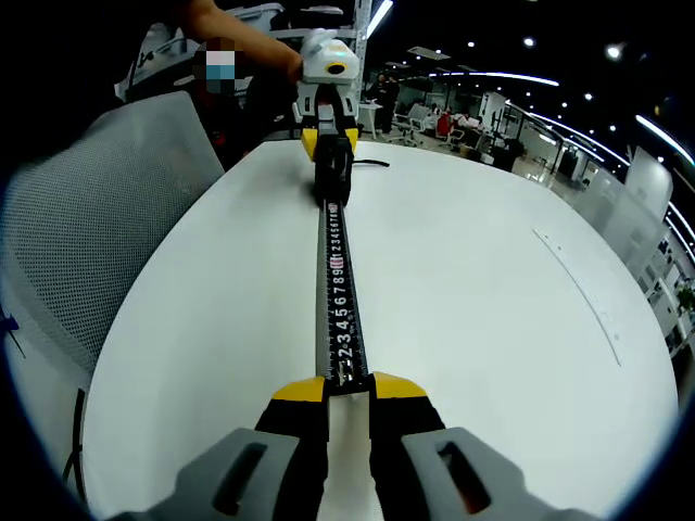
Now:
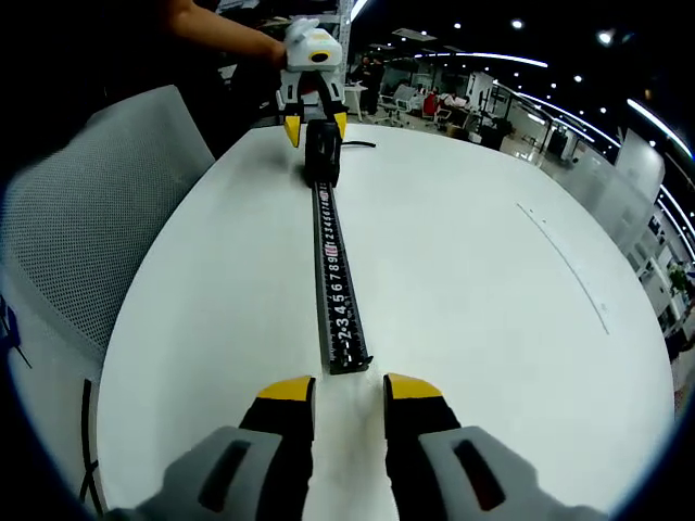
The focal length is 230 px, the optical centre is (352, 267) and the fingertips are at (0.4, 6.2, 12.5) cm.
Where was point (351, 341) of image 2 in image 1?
[352, 359]
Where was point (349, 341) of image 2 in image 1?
[349, 359]
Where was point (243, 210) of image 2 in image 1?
[249, 225]
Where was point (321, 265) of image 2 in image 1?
[325, 278]
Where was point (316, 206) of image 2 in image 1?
[323, 220]
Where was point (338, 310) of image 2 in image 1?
[339, 326]
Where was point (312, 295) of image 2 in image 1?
[312, 310]
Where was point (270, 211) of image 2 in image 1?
[279, 225]
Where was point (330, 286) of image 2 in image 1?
[333, 300]
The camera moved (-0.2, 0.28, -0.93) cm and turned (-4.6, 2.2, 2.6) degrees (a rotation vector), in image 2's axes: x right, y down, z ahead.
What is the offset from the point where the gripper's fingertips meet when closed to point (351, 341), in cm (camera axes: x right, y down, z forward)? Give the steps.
In image 1: (352, 359)
Lens distortion: small
Corrected for the turn = (352, 359) rotated by (4.6, -2.2, -2.6) degrees = (347, 338)
Shift in x = 347 − 351 = -4 px, too small to triangulate
Depth by eye ≈ 13.4 cm
Right of the camera = (x − centre x) × depth / focal length = (351 − 352) × 13.4 / 230 = -0.1 cm
Down from the camera = (y − centre y) × depth / focal length = (341 − 267) × 13.4 / 230 = 4.3 cm
Offset = (right, down, depth) − fingertips = (-0.1, 4.3, 13.4) − (0.4, 6.2, 12.5) = (-0.5, -1.9, 0.9) cm
Would the fingertips close on that exact spot? maybe
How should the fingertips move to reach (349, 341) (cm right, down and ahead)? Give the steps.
In image 1: (349, 359)
Lens distortion: small
Corrected for the turn = (349, 359) rotated by (4.6, -2.2, -2.6) degrees = (344, 339)
Shift in x = 344 − 349 = -5 px, too small to triangulate
Depth by eye ≈ 13.4 cm
Right of the camera = (x − centre x) × depth / focal length = (349 − 352) × 13.4 / 230 = -0.2 cm
Down from the camera = (y − centre y) × depth / focal length = (341 − 267) × 13.4 / 230 = 4.3 cm
Offset = (right, down, depth) − fingertips = (-0.2, 4.3, 13.4) − (0.4, 6.2, 12.5) = (-0.6, -1.9, 0.9) cm
Would the fingertips close on that exact spot? maybe
